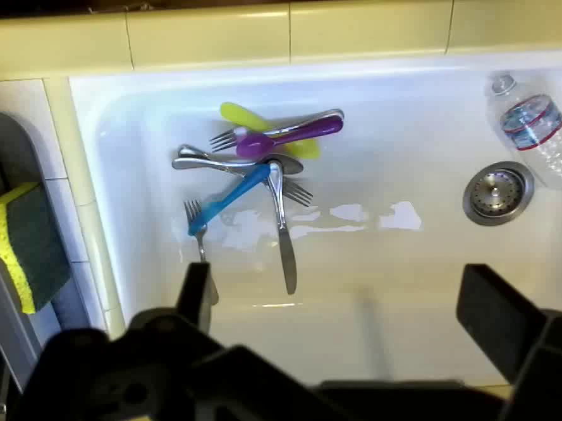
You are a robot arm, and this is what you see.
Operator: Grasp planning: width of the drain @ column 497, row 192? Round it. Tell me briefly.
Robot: Maybe 11 centimetres.
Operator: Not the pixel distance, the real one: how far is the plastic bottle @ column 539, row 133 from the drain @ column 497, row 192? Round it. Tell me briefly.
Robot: 11 centimetres or so.
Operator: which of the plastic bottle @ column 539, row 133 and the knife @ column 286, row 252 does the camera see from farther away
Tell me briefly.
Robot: The knife.
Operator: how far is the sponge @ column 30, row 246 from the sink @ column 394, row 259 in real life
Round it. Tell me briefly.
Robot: Straight line: 56 centimetres.
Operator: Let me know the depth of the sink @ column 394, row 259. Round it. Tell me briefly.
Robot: About 78 centimetres from the camera.
